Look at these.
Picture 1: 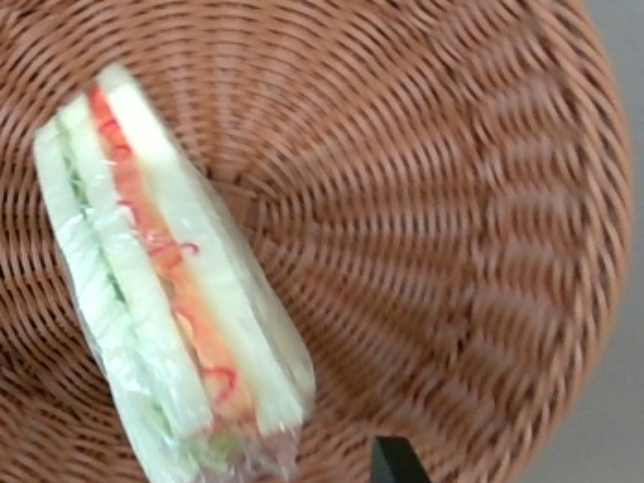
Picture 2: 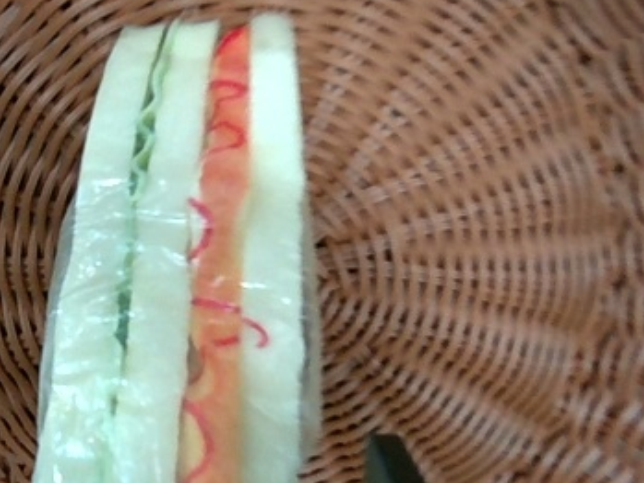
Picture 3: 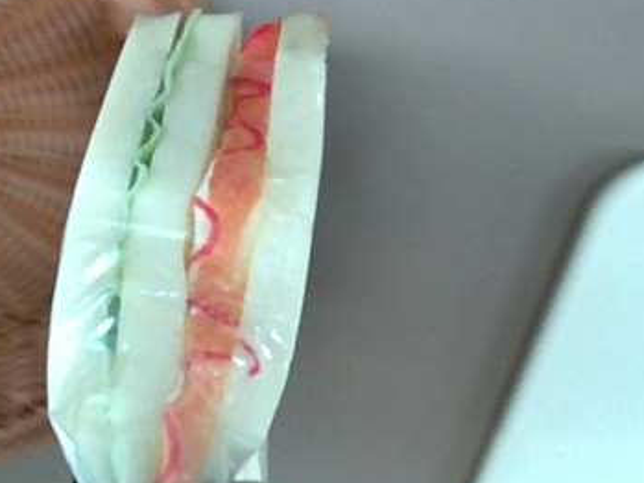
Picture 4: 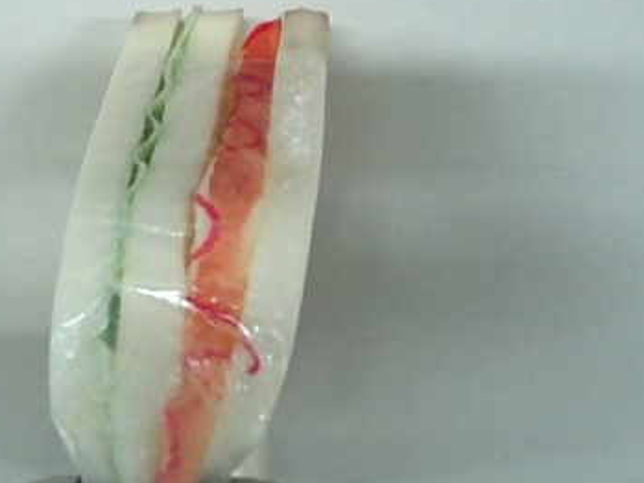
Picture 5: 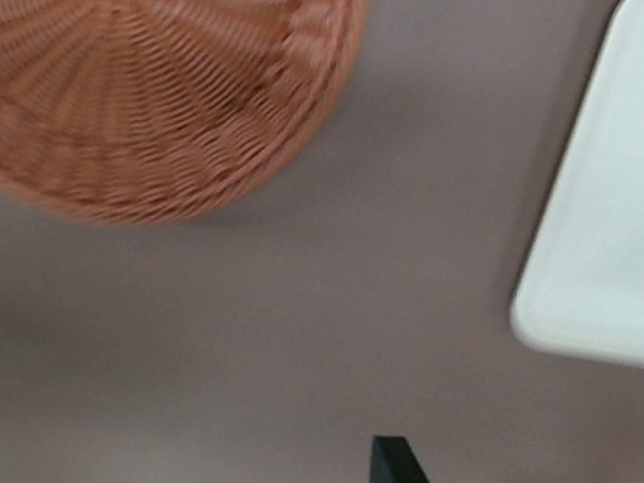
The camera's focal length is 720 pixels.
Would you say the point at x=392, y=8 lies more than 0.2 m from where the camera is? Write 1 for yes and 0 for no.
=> 1
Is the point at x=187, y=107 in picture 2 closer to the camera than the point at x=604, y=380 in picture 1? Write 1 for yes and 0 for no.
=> 1
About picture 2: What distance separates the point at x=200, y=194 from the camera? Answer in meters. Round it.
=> roughly 0.15 m
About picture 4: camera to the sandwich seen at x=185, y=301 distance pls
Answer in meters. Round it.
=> roughly 0.13 m
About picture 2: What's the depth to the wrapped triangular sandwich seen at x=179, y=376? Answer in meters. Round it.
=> roughly 0.13 m
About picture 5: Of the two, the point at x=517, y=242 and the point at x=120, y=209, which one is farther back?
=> the point at x=517, y=242
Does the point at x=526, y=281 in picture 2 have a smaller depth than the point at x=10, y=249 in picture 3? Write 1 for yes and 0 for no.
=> 1
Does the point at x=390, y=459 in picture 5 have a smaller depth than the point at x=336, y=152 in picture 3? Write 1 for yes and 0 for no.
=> 1
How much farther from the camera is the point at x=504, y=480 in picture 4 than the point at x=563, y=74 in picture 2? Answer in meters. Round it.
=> 0.04 m
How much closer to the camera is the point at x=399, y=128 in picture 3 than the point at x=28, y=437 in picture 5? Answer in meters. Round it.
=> 0.26 m
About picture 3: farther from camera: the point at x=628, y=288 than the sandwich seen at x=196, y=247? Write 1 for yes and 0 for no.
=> 1
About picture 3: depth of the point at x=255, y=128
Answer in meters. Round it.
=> roughly 0.15 m
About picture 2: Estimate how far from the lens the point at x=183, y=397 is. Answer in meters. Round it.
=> roughly 0.13 m
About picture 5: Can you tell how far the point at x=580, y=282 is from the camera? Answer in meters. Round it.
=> roughly 0.54 m
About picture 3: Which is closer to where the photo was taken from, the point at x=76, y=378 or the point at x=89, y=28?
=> the point at x=76, y=378
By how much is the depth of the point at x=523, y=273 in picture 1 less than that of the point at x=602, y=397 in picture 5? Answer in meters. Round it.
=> 0.30 m
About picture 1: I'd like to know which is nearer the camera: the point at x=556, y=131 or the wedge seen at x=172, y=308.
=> the wedge seen at x=172, y=308
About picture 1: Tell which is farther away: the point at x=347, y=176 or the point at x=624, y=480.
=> the point at x=624, y=480
